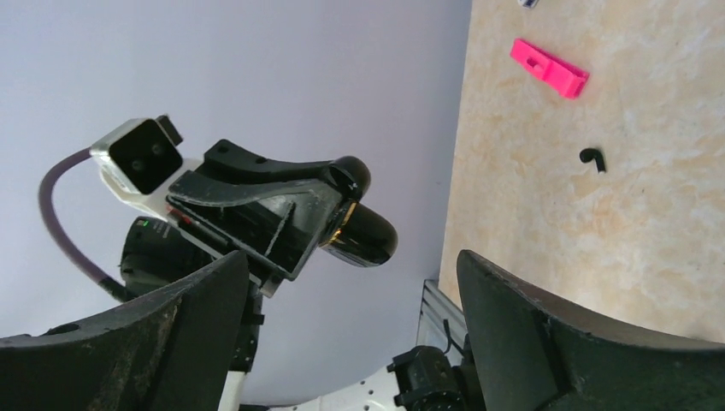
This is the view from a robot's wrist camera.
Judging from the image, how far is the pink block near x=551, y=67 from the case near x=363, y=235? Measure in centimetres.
Close to 39.3 centimetres.
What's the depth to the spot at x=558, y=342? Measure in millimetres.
Roughly 75 millimetres from the viewpoint.
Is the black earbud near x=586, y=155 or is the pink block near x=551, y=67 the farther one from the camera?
Probably the pink block.
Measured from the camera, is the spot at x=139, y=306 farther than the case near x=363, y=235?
Nope.
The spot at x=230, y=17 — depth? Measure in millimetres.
That's 641 millimetres.
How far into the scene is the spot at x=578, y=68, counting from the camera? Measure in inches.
About 16.1 inches from the camera.
